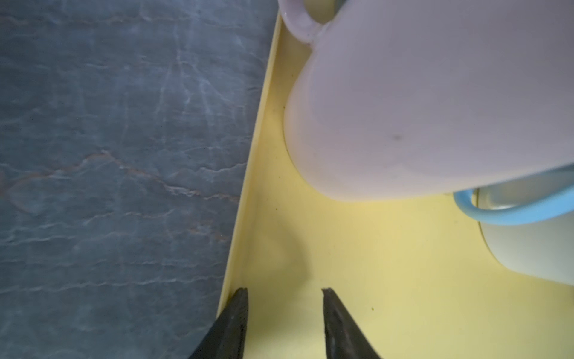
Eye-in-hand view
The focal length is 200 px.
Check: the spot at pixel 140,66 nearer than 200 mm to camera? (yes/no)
Yes
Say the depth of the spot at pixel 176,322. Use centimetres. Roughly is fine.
9 cm
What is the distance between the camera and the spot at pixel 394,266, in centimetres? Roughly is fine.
12 cm
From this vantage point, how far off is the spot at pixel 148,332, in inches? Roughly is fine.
3 in
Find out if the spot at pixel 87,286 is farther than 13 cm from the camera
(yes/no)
No
